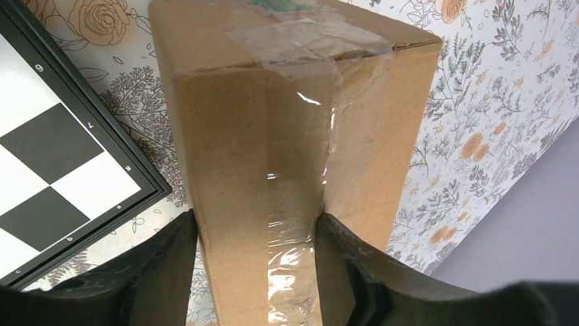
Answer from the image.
Operator: What's the horizontal offset of the box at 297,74 from the tool tip in this view (m)? Answer in JSON. Use signs: + is left.
Robot: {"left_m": -0.012}
Operator: Depth to the box, please. Answer in m. Answer in JSON.
Robot: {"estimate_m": 0.100}
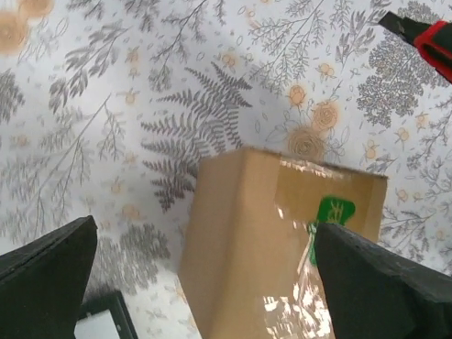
Operator: What's the horizontal offset of the green label at 336,210 from the tool tip in this view (m)? Answer in JSON. Count left as positive.
Robot: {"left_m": -0.076}
Operator: Depth to the box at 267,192, please. Answer in m. Answer in JSON.
Robot: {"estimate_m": 0.224}
